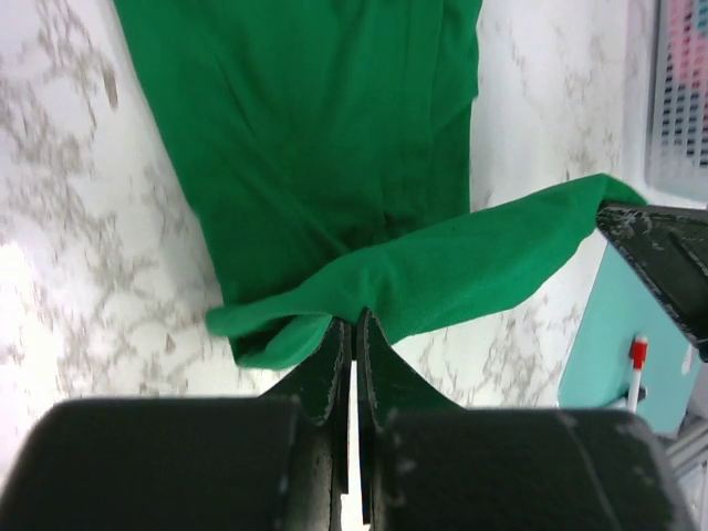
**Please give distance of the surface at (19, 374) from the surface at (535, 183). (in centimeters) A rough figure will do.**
Approximately 40cm

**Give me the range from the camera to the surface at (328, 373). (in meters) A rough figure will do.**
Approximately 0.09m

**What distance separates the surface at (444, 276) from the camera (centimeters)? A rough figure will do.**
Approximately 17cm

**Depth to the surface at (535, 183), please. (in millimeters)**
Approximately 392mm

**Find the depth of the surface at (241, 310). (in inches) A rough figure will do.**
Approximately 10in

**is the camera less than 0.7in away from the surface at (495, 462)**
No

